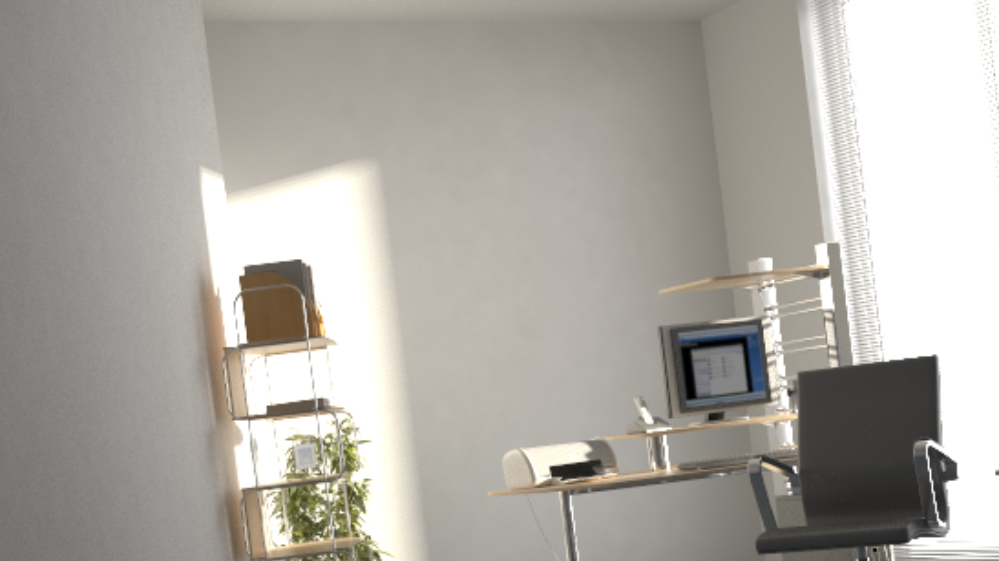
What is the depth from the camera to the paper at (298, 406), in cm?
602.8
